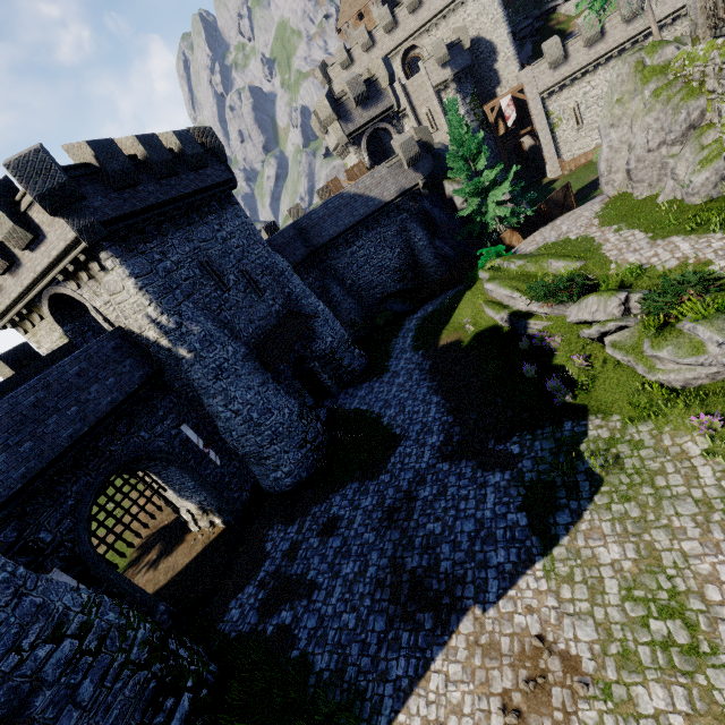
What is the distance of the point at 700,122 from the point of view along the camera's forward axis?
15734 mm

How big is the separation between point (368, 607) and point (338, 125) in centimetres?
3315

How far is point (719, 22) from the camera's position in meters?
14.3

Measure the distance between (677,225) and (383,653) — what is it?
62.8 feet

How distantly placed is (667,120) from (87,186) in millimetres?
24814

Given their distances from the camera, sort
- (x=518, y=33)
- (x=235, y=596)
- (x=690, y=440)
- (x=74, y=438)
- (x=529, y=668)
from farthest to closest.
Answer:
(x=518, y=33), (x=235, y=596), (x=74, y=438), (x=690, y=440), (x=529, y=668)

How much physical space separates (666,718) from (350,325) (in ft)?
88.1

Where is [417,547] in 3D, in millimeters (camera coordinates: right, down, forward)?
(1822, 6143, 12023)

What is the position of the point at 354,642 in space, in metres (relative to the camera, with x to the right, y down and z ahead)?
(-0.26, 8.42, 10.88)

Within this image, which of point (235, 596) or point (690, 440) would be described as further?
point (235, 596)

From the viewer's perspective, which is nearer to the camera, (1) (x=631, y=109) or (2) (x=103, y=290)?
(2) (x=103, y=290)

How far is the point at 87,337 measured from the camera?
61.5 feet

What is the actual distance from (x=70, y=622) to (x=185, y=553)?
10.5m

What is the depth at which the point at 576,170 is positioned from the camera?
37875 millimetres

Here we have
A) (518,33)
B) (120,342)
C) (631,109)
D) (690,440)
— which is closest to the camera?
(690,440)

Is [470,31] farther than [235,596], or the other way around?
[470,31]

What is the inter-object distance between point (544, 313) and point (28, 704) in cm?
2159

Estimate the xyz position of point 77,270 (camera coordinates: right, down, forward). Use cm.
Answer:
(-1194, -387, 1519)

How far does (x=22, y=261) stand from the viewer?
50.1 ft

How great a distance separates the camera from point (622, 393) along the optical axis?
40.1ft

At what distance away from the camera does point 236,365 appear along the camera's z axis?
17.4m

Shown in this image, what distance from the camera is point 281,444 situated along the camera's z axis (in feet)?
60.0

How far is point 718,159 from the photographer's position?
47.1 feet
